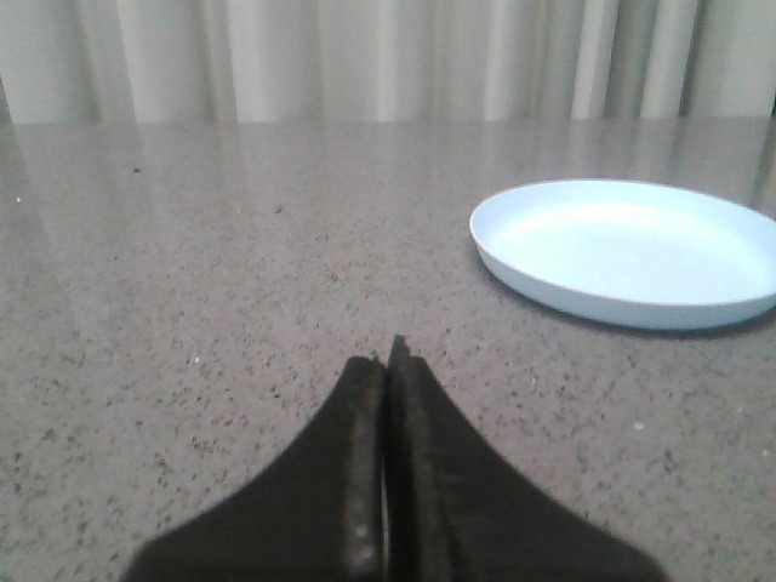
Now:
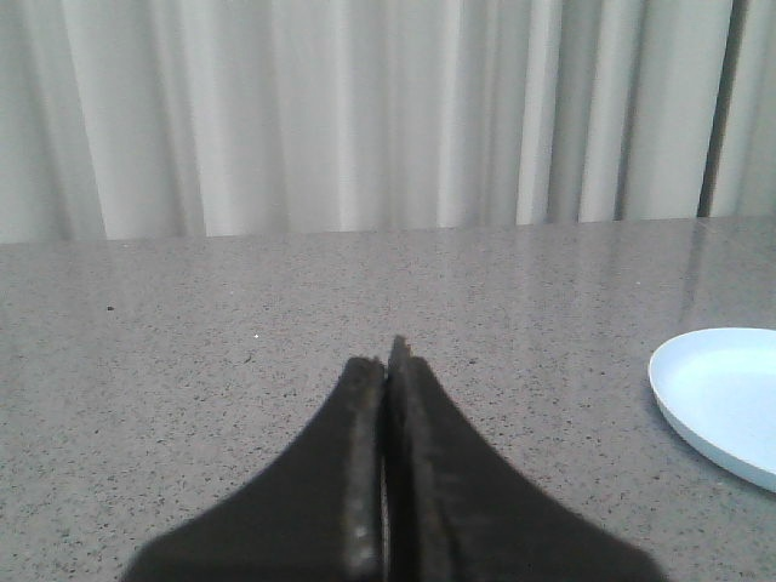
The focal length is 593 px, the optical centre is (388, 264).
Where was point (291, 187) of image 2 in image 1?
[328, 69]
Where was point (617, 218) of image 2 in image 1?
[683, 113]
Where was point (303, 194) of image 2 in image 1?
[340, 78]
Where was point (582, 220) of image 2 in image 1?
[644, 114]
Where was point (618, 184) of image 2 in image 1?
[686, 77]
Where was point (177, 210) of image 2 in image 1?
[208, 92]
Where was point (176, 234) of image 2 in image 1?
[207, 119]
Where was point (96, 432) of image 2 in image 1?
[113, 256]
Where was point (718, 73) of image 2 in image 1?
out of view
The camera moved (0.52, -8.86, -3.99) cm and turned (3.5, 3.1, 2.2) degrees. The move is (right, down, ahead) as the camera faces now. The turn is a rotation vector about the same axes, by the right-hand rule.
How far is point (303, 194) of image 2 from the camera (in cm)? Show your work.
Match in image 1: (340, 78)
Lens distortion: small
Without the rotation = (340, 78) rotated by (-3.5, -3.1, -2.2) degrees = (302, 119)
Shift in y = 119 - 194 = -75 px
Pixels from centre = 119 - 264 = -145 px
Depth = (focal length * move down - pixels from centre * move ahead) / shift = (593 * (-8.86) - (-145) * (-3.99)) / (-75) = (-5253.98 - 578.55) / (-75) = -5832.53 / (-75) = 77.8 cm
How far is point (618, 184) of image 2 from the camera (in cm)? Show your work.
Match in image 1: (686, 77)
Lens distortion: small
Without the rotation = (686, 77) rotated by (-3.5, -3.1, -2.2) degrees = (636, 110)
Shift in y = 110 - 184 = -74 px
Pixels from centre = 110 - 264 = -154 px
Depth = (focal length * move down - pixels from centre * move ahead) / shift = (593 * (-8.86) - (-154) * (-3.99)) / (-74) = (-5253.98 - 614.46) / (-74) = -5868.44 / (-74) = 79.3 cm
